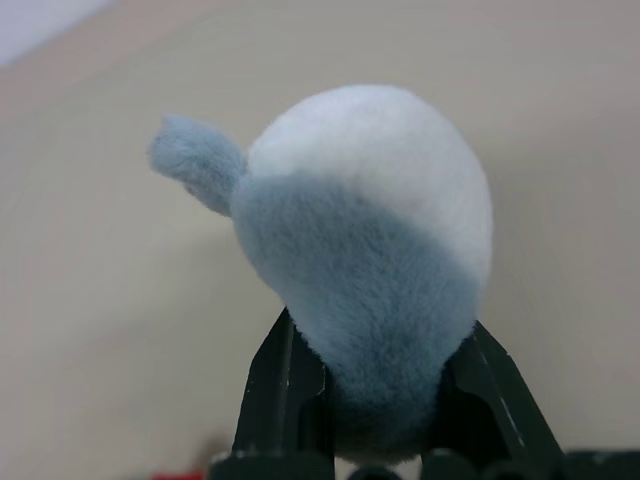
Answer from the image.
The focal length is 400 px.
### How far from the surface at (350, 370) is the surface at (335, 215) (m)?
0.025

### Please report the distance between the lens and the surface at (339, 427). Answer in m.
0.066

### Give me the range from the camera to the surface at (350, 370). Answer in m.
0.063

